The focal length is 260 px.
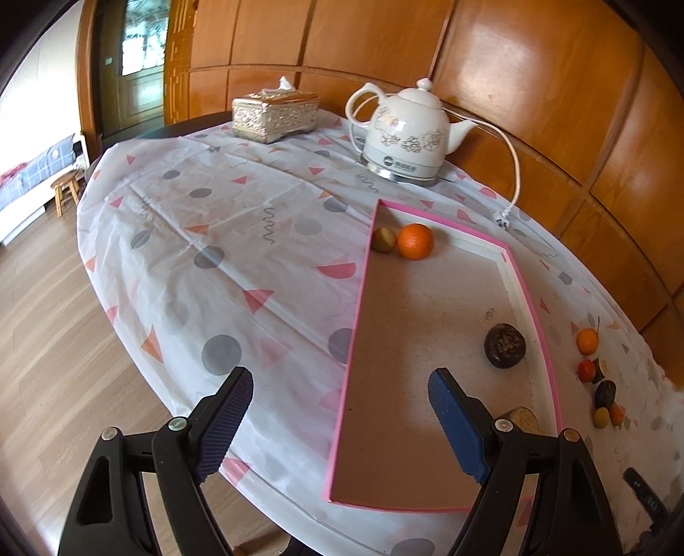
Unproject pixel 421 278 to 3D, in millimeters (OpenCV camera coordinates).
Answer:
(82, -19, 252)

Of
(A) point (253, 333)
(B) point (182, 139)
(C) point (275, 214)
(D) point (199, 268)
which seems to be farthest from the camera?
(B) point (182, 139)

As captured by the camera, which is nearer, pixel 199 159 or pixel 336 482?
pixel 336 482

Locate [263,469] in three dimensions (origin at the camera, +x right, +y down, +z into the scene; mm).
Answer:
(-49, 111, 139)

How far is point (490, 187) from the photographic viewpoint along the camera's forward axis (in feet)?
1.469

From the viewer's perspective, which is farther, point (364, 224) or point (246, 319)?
point (364, 224)

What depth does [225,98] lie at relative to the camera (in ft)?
2.349

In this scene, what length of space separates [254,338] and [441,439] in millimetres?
150

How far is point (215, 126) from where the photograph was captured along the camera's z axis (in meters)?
0.503

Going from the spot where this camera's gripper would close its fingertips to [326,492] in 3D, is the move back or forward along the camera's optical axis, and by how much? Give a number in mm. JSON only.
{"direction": "back", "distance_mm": 30}

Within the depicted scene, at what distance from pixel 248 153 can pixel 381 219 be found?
0.286 m

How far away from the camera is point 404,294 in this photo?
234 millimetres

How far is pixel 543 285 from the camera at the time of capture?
1.024ft

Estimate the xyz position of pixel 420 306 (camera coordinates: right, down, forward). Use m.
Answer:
(0.073, 0.007, 0.228)

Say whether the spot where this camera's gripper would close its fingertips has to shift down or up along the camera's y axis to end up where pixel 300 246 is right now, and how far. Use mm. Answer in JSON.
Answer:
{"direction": "up", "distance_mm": 86}

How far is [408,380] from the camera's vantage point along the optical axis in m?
0.179

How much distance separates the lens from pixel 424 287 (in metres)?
0.245

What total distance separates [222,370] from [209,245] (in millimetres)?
131

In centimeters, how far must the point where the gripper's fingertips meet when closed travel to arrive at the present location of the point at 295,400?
5.1

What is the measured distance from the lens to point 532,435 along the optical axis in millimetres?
60

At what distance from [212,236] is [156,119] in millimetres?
2937

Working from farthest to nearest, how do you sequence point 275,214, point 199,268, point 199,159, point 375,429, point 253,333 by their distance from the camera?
point 199,159
point 275,214
point 199,268
point 253,333
point 375,429

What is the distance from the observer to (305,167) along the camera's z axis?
0.381 metres

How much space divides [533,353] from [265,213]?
12.70 inches

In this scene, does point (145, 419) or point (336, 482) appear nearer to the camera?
point (336, 482)

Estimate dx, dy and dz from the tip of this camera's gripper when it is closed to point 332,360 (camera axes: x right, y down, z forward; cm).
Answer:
(-0.4, 0.9, 5.0)

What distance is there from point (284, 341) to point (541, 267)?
0.387 metres
